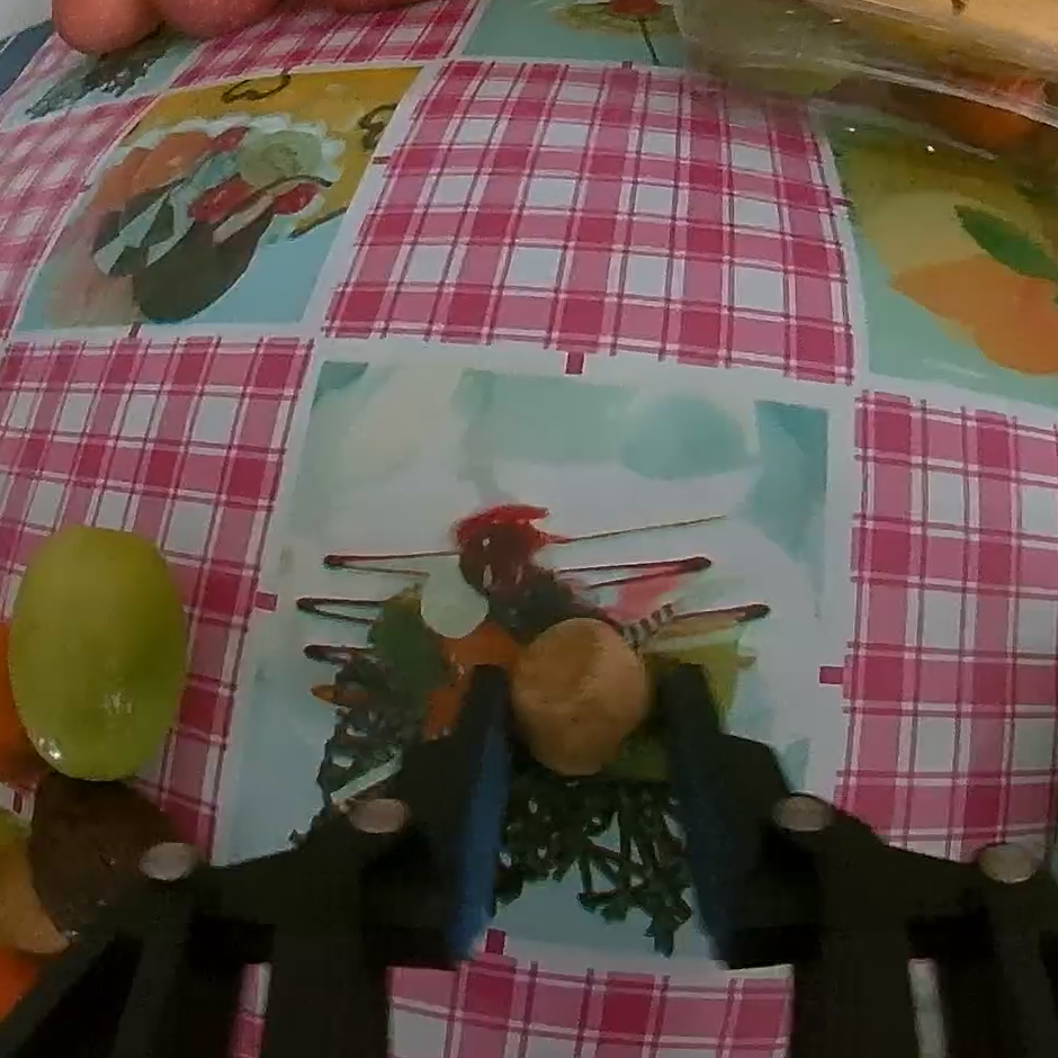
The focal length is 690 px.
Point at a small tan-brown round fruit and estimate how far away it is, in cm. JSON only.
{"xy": [580, 688], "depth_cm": 10.7}
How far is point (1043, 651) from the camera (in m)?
0.125
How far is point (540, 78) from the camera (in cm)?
18.9
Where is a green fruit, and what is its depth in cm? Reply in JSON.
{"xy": [98, 631], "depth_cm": 10.0}
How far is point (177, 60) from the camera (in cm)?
21.2
